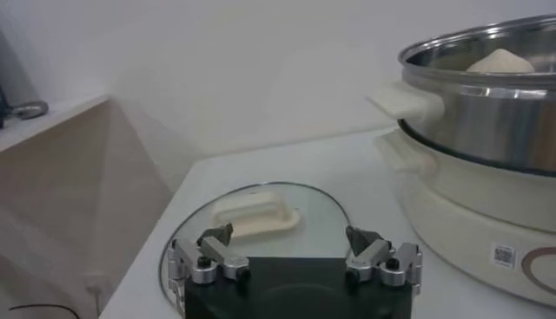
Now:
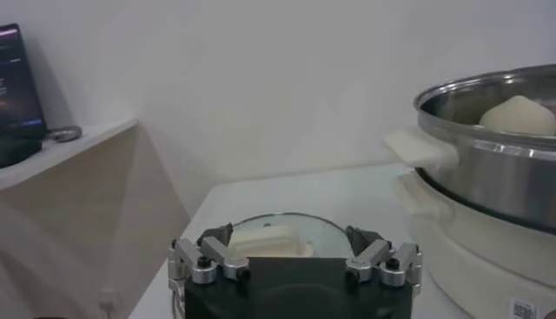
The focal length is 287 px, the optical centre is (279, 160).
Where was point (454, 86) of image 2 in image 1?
[438, 42]
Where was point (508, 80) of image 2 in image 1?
[491, 35]
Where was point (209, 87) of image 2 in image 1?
[185, 56]
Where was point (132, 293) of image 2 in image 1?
[119, 275]
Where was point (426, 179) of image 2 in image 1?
[410, 134]
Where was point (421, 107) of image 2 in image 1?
[406, 61]
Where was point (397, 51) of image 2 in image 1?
[378, 13]
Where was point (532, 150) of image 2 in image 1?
[517, 90]
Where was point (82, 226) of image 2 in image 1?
[59, 210]
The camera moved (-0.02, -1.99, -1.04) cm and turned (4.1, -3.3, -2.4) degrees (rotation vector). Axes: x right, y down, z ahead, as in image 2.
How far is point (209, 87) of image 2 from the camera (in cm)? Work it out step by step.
Same point in image 1: (185, 56)
Lens distortion: small
Corrected for the turn = (185, 56) rotated by (-4.1, 3.3, 2.4) degrees = (209, 77)
Parallax in y = 77 - 87 = -10 px
Pixels from centre = 77 - 160 = -83 px
Depth = (focal length * move down - pixels from centre * move ahead) / parallax = (287 * (-1.99) - (-83) * (-1.04)) / (-10) = (-571.13 - 86.32) / (-10) = -657.45 / (-10) = 65.7 cm
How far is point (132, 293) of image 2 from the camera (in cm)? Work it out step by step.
Same point in image 1: (119, 275)
Lens distortion: small
Corrected for the turn = (119, 275) rotated by (-4.1, 3.3, 2.4) degrees = (131, 289)
Parallax in y = 289 - 293 = -4 px, too small to triangulate
Depth by eye ~ 95.0 cm
